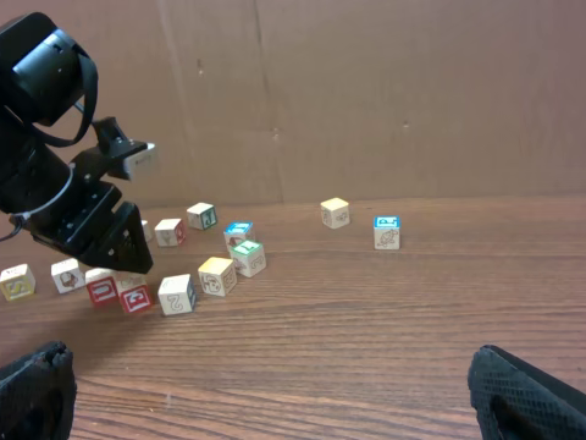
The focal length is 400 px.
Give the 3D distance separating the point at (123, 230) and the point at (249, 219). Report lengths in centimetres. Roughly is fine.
It's about 28 cm.
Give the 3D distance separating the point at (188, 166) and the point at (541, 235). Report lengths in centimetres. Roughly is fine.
It's about 52 cm.
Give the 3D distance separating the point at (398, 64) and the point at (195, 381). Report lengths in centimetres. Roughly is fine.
It's about 46 cm.
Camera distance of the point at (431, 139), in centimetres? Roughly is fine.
Looks like 57 cm.
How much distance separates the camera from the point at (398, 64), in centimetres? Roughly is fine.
The camera is 54 cm from the point at (398, 64).
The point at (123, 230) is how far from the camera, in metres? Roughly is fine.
Around 0.35 m.
